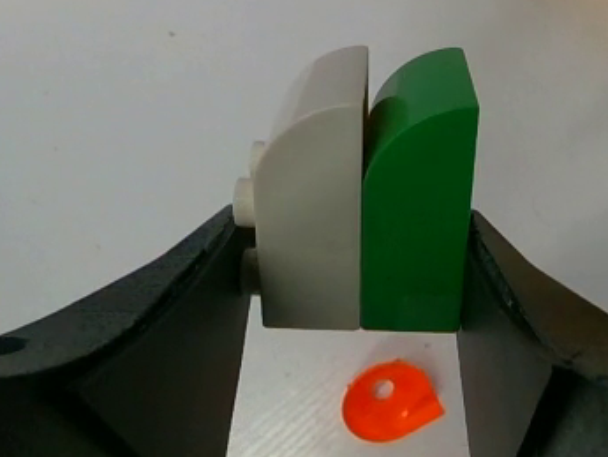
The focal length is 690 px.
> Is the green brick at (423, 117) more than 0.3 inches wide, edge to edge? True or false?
True.
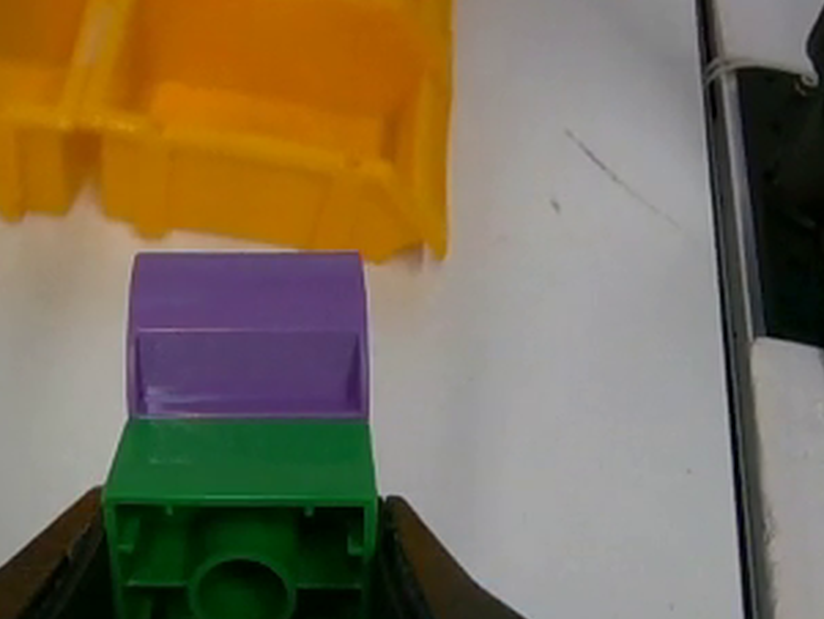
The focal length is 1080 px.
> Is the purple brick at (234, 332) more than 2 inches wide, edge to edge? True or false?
False.
